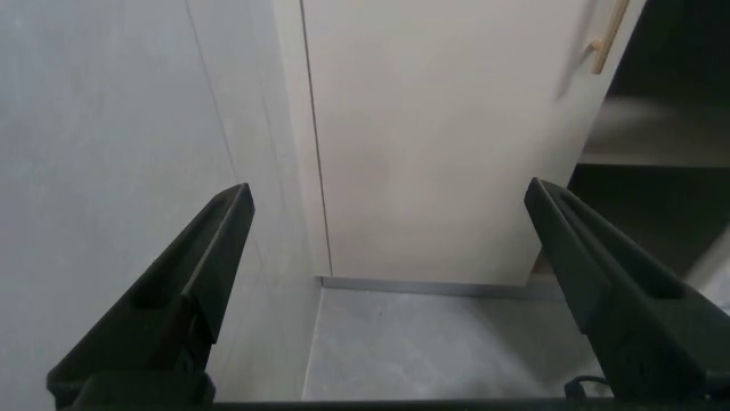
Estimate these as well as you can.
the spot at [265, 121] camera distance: 391 mm
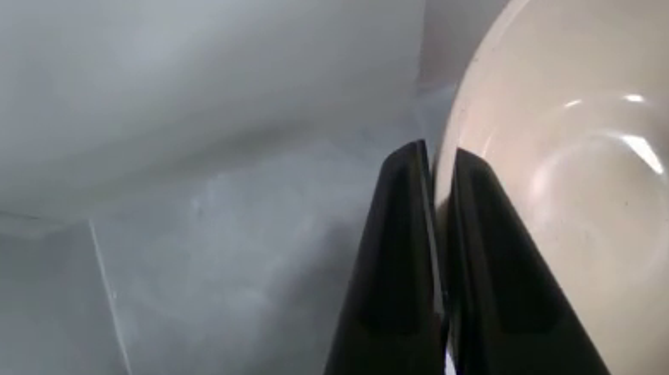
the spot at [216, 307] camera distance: 710 mm
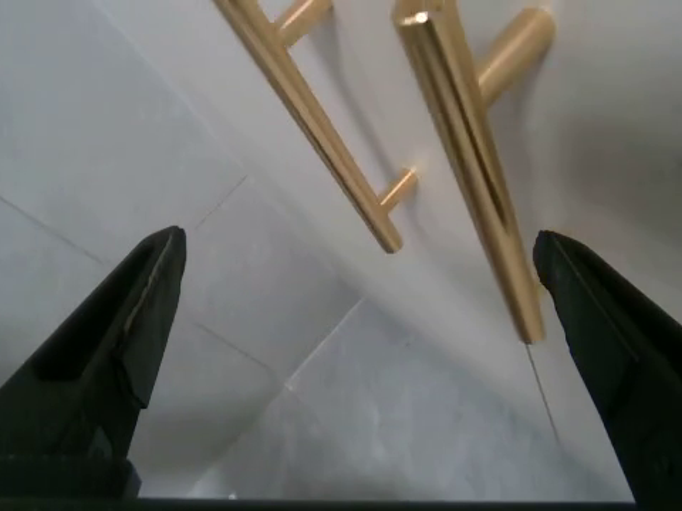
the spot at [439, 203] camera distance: 258 mm
